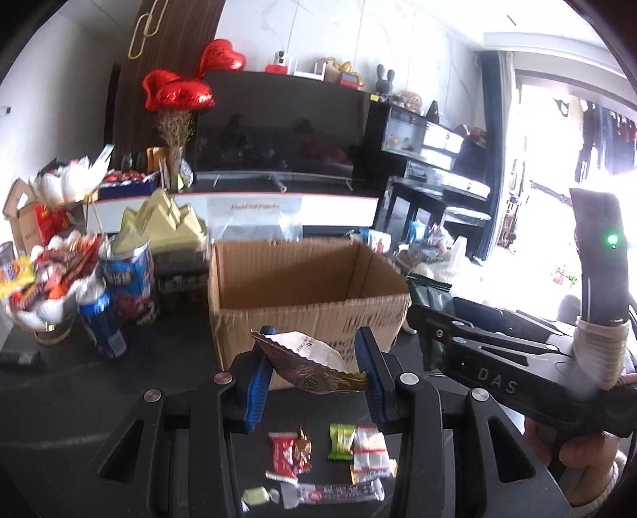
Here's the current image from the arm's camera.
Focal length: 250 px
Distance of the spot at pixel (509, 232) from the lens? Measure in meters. 2.76
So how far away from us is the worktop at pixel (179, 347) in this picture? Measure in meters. 0.33
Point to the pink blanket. Not in frame
